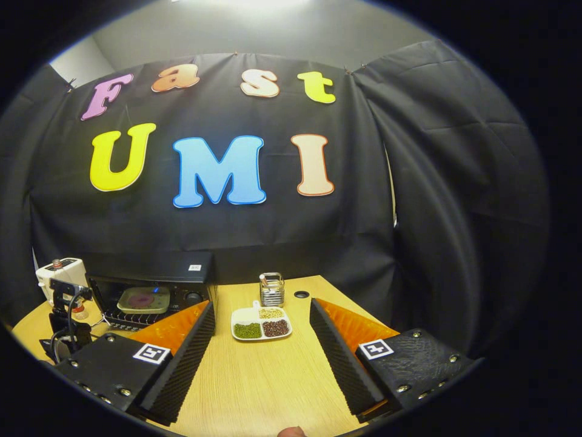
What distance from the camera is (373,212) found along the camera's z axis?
86.7 centimetres

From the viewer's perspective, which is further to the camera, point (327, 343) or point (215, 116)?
point (215, 116)

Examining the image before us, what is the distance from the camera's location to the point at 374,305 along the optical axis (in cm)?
90.1

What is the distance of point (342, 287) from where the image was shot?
33.31 inches

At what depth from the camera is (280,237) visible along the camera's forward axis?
754 mm

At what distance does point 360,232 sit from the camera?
869 mm

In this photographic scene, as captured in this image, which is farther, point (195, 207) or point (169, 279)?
point (195, 207)

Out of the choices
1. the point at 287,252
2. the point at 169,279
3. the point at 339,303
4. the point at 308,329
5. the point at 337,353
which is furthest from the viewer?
the point at 287,252

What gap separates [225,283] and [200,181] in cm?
45.2

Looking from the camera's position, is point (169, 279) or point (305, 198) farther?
point (305, 198)

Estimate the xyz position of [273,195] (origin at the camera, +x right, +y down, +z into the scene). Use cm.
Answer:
(-6.4, -10.1, 73.6)

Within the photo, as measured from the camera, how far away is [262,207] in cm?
72.4

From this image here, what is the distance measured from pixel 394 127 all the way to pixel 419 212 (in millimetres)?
496

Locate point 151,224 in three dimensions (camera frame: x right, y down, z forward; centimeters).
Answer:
(-51.6, 2.5, 59.5)

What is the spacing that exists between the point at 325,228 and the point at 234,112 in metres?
0.67

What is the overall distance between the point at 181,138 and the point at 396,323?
1.45 meters

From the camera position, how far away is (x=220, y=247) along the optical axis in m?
0.68

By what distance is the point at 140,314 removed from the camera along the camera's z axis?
322mm

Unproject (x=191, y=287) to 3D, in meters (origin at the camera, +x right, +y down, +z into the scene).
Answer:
(-0.205, 0.168, 0.351)

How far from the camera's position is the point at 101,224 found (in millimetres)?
514

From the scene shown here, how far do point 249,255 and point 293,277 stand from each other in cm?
21.6

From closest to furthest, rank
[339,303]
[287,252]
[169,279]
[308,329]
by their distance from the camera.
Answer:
1. [169,279]
2. [308,329]
3. [339,303]
4. [287,252]

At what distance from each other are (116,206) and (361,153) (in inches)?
44.02
